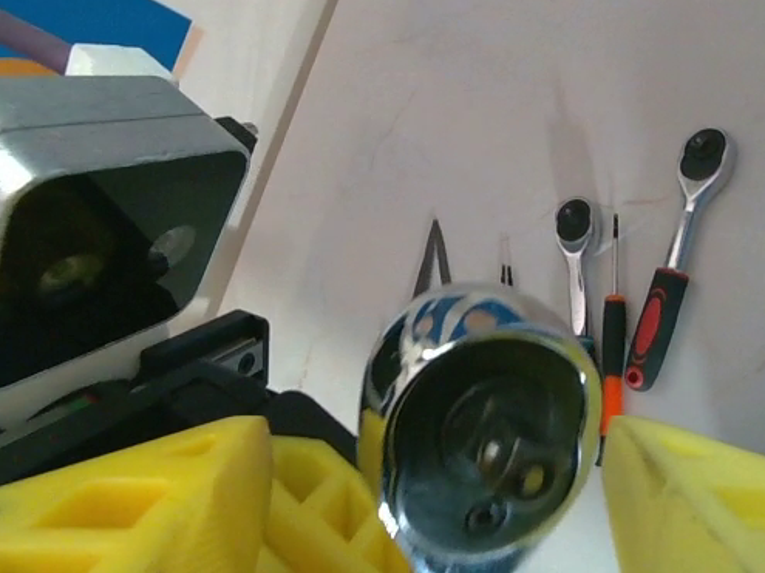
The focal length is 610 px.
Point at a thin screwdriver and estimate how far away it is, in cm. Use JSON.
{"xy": [612, 323], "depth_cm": 34.5}
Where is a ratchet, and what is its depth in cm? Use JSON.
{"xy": [708, 152], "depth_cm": 32.9}
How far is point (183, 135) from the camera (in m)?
0.10
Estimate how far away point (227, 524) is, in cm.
7.7
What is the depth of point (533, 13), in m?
0.48
